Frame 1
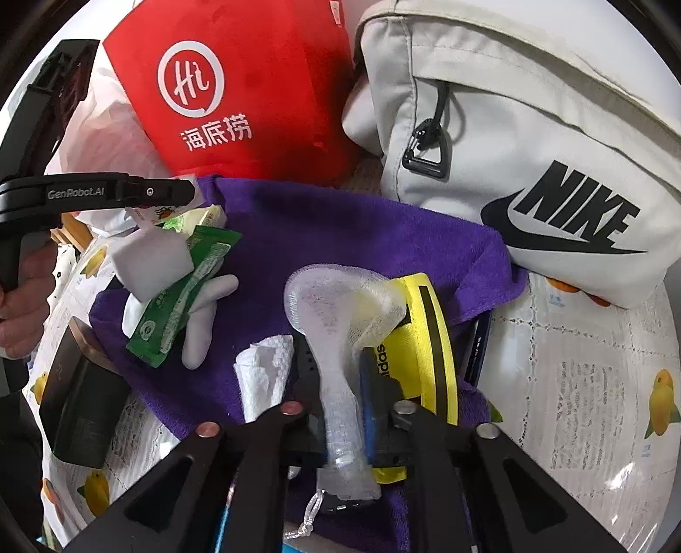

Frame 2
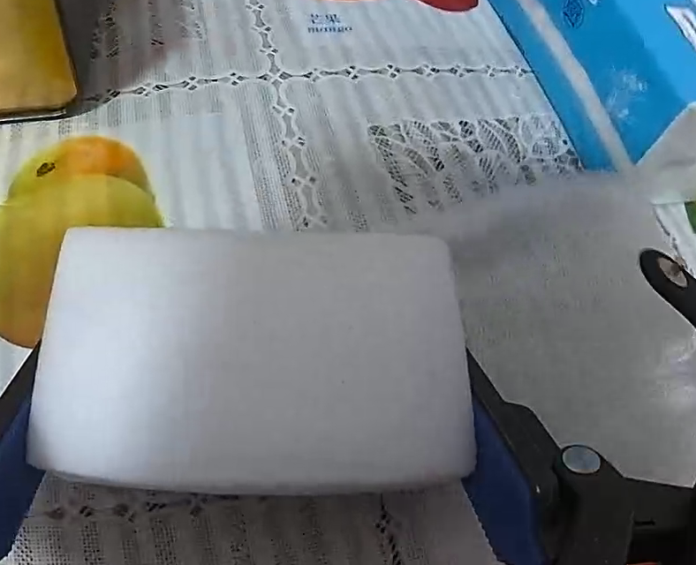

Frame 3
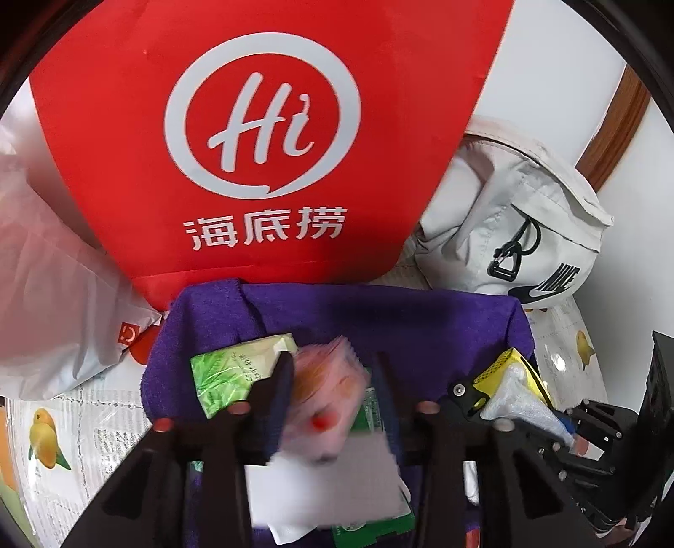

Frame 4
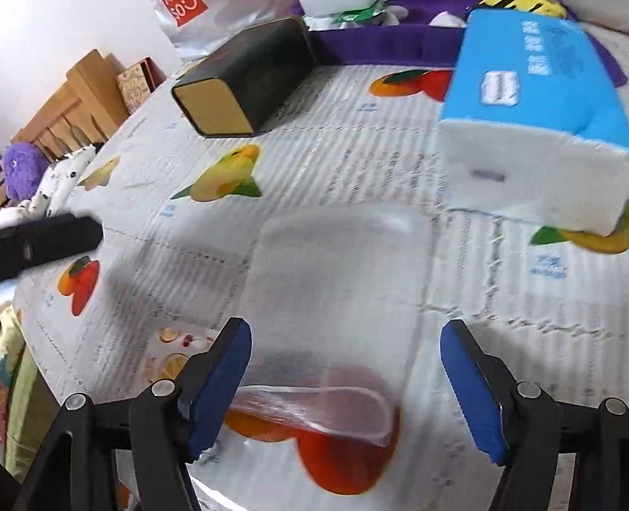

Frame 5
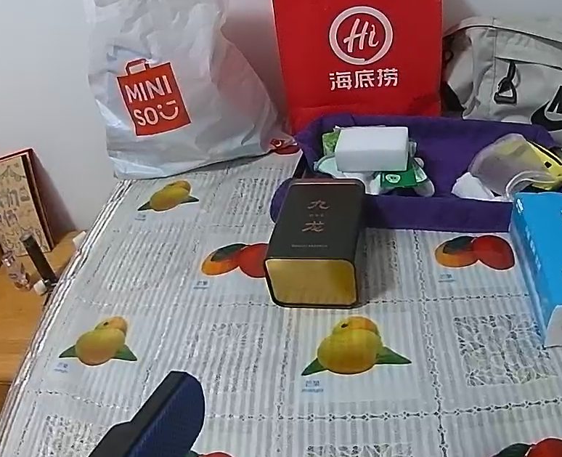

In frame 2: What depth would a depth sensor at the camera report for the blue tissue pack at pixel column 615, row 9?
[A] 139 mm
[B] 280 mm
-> A
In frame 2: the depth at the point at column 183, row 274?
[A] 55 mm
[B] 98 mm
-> B
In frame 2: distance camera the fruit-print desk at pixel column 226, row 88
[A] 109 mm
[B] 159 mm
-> B
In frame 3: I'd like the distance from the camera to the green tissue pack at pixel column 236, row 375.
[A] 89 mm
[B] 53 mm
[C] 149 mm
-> C
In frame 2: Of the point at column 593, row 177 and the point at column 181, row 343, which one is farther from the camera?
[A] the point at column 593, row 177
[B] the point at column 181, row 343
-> A
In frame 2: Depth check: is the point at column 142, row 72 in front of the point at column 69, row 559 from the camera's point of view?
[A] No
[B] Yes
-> A
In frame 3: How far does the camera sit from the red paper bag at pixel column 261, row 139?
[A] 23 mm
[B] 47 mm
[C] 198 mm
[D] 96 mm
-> D
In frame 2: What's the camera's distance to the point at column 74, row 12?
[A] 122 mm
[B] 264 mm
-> A
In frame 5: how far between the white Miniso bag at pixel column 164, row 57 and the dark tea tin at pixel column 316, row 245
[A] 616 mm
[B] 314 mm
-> B
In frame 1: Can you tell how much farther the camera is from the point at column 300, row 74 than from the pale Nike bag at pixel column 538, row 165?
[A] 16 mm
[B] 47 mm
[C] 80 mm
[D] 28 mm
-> B
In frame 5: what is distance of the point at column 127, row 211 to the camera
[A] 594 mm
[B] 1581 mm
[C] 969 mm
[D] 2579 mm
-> A
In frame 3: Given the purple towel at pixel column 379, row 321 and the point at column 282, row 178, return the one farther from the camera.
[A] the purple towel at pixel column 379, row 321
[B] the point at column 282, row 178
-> A
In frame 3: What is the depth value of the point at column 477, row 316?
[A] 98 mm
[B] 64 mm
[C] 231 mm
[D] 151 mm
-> C
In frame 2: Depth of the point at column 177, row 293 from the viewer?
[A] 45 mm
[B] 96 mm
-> B
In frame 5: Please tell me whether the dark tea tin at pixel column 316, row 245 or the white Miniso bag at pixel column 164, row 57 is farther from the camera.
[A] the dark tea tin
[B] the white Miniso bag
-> B
